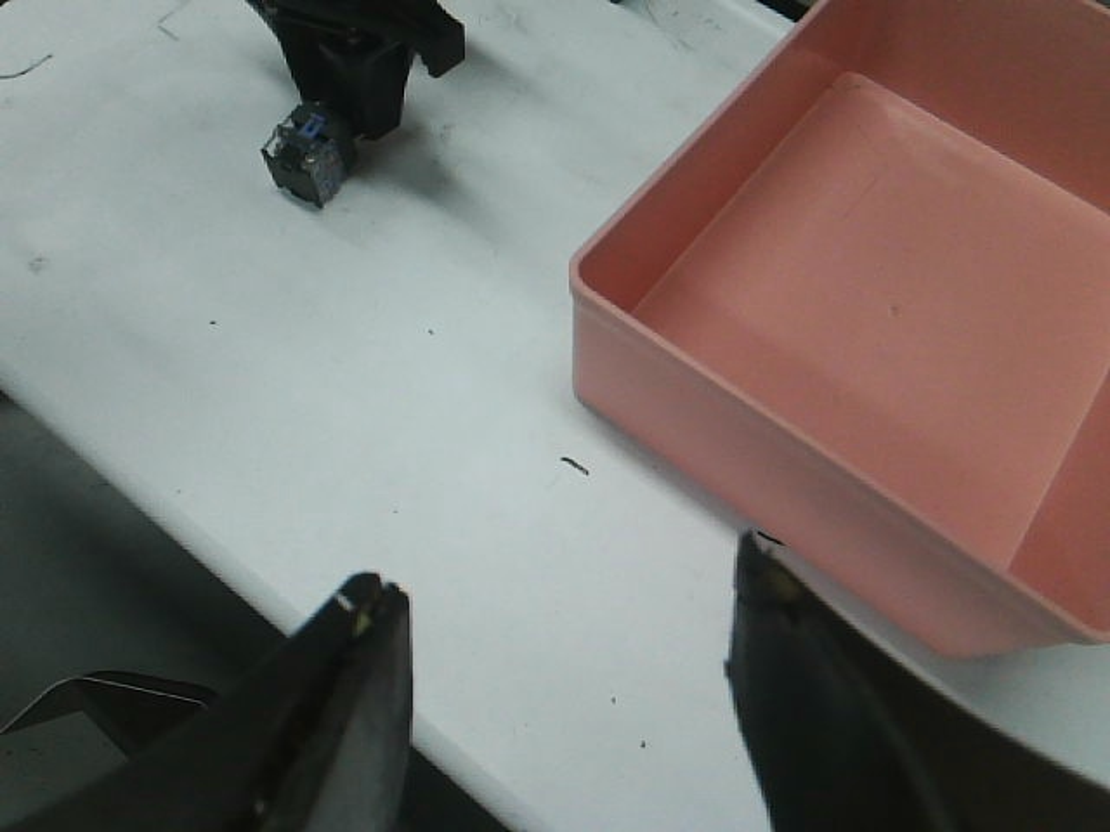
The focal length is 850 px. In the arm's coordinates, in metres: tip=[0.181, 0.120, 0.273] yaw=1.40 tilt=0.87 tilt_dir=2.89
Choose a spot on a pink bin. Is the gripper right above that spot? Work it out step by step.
Pink bin: at (845, 311)
Going straight down, the gripper lands at: (507, 792)
Gap right in the picture ≈ 0.176 m
Gap up in the picture ≈ 0.230 m
Picture right, in the arm's axes = (cos(yaw), sin(yaw)) = (cos(1.40), sin(1.40)) = (0.170, 0.985)
Picture up, in the arm's axes = (-sin(yaw), cos(yaw)) = (-0.985, 0.170)
Move = gap right * picture right + gap up * picture up = 0.176 * (0.170, 0.985) + 0.230 * (-0.985, 0.170) = (-0.197, 0.212) m
Target = tip + move = (0.181, 0.120) + (-0.197, 0.212) = (-0.016, 0.332) m
Length of the move = sqrt((-0.197)^2 + 0.212^2) = 0.289 m
Lined up (within 0.02 m)? 0.289 >= 0.02, so no
